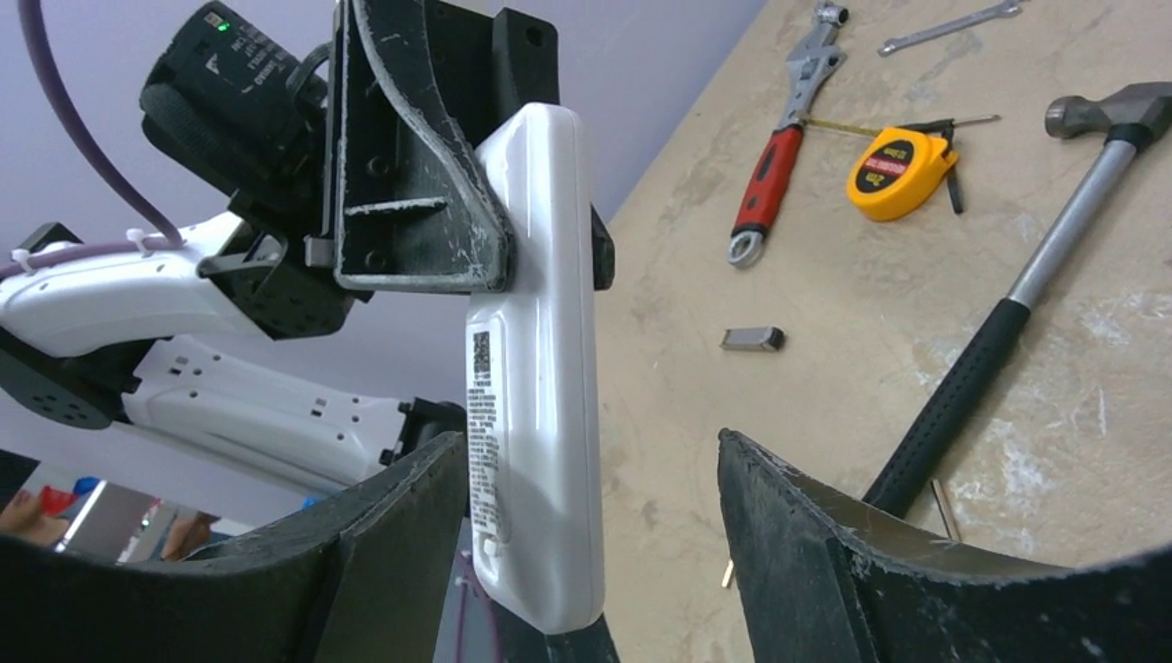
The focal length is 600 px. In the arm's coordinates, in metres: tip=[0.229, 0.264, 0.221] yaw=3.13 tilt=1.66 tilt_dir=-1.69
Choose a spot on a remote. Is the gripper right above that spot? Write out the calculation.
Remote: at (531, 373)
Where the gripper would land: (589, 445)
Offset right in the picture ≈ 0.004 m
Offset up in the picture ≈ 0.007 m
Picture right, in the arm's axes = (cos(yaw), sin(yaw)) = (cos(3.13), sin(3.13)) = (-1.000, 0.012)
Picture up, in the arm's axes = (-sin(yaw), cos(yaw)) = (-0.012, -1.000)
Move = offset right × picture right + offset up × picture up = 0.004 × (-1.000, 0.012) + 0.007 × (-0.012, -1.000) = (-0.004, -0.007) m
Goal = tip + move = (0.229, 0.264) + (-0.004, -0.007) = (0.225, 0.257) m
Distance to move = √((-0.004)² + (-0.007)²) = 0.008 m
Lined up (within 0.02 m)? 0.008 < 0.02, so yes
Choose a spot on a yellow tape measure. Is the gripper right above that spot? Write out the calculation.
Yellow tape measure: at (901, 165)
Where the gripper would land: (589, 445)
Offset right in the picture ≈ 0.095 m
Offset up in the picture ≈ 0.251 m
Picture right, in the arm's axes = (cos(yaw), sin(yaw)) = (cos(3.13), sin(3.13)) = (-1.000, 0.012)
Picture up, in the arm's axes = (-sin(yaw), cos(yaw)) = (-0.012, -1.000)
Move = offset right × picture right + offset up × picture up = 0.095 × (-1.000, 0.012) + 0.251 × (-0.012, -1.000) = (-0.098, -0.250) m
Goal = tip + move = (0.229, 0.264) + (-0.098, -0.250) = (0.131, 0.014) m
Distance to move = √((-0.098)² + (-0.250)²) = 0.269 m
Lined up (within 0.02 m)? 0.269 ≥ 0.02, so no
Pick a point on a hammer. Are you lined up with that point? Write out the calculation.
Hammer: at (1023, 292)
Where the gripper would land: (589, 445)
Offset right in the picture ≈ 0.095 m
Offset up in the picture ≈ 0.128 m
Picture right, in the arm's axes = (cos(yaw), sin(yaw)) = (cos(3.13), sin(3.13)) = (-1.000, 0.012)
Picture up, in the arm's axes = (-sin(yaw), cos(yaw)) = (-0.012, -1.000)
Move = offset right × picture right + offset up × picture up = 0.095 × (-1.000, 0.012) + 0.128 × (-0.012, -1.000) = (-0.097, -0.127) m
Goal = tip + move = (0.229, 0.264) + (-0.097, -0.127) = (0.132, 0.137) m
Distance to move = √((-0.097)² + (-0.127)²) = 0.160 m
Lined up (within 0.02 m)? 0.160 ≥ 0.02, so no
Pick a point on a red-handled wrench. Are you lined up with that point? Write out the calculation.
Red-handled wrench: at (774, 180)
Where the gripper would land: (589, 445)
Offset right in the picture ≈ 0.024 m
Offset up in the picture ≈ 0.355 m
Picture right, in the arm's axes = (cos(yaw), sin(yaw)) = (cos(3.13), sin(3.13)) = (-1.000, 0.012)
Picture up, in the arm's axes = (-sin(yaw), cos(yaw)) = (-0.012, -1.000)
Move = offset right × picture right + offset up × picture up = 0.024 × (-1.000, 0.012) + 0.355 × (-0.012, -1.000) = (-0.028, -0.355) m
Goal = tip + move = (0.229, 0.264) + (-0.028, -0.355) = (0.201, -0.091) m
Distance to move = √((-0.028)² + (-0.355)²) = 0.356 m
Lined up (within 0.02 m)? 0.356 ≥ 0.02, so no
